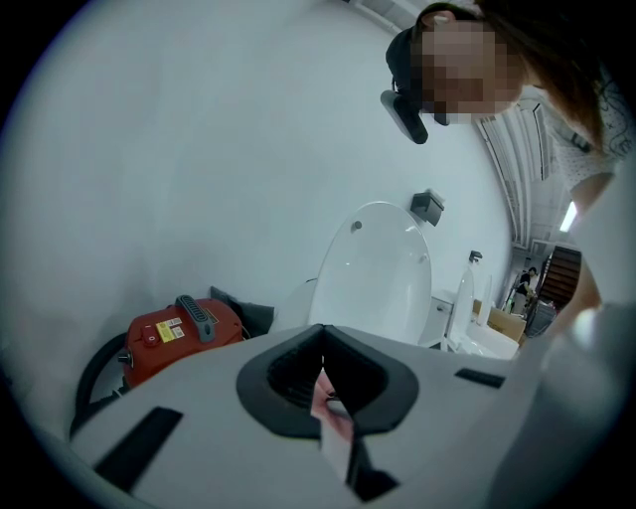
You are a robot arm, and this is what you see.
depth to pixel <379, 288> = 31.6 cm
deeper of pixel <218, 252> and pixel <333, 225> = Pixel <333, 225>
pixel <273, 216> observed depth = 54.4 cm
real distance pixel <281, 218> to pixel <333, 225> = 21.5 cm
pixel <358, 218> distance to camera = 27.8 cm
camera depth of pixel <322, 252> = 63.1 cm
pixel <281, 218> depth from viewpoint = 55.4 cm
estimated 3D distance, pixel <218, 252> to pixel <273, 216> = 25.1 cm
